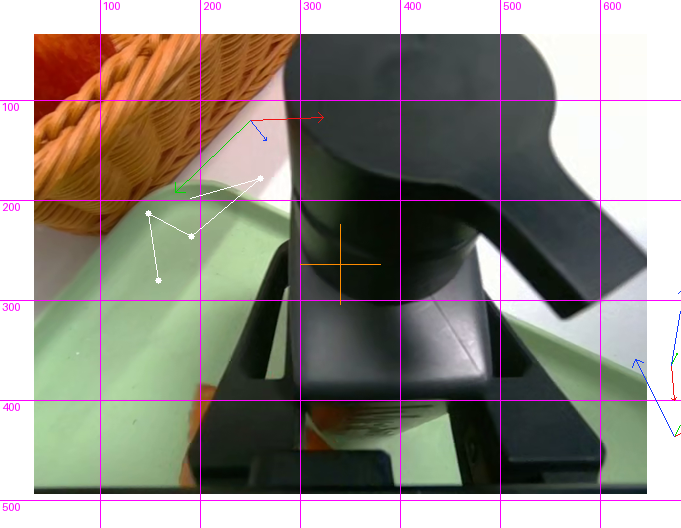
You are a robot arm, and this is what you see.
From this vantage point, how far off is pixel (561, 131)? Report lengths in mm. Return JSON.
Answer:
{"value_mm": 224}
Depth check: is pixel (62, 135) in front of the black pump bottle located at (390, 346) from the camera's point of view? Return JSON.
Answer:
{"value": false}
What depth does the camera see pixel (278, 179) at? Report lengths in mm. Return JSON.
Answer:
{"value_mm": 215}
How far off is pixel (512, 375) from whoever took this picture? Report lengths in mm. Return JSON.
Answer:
{"value_mm": 81}
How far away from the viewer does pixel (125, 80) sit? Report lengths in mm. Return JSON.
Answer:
{"value_mm": 123}
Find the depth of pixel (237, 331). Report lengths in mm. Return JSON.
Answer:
{"value_mm": 177}
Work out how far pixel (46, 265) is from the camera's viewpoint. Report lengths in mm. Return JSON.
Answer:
{"value_mm": 196}
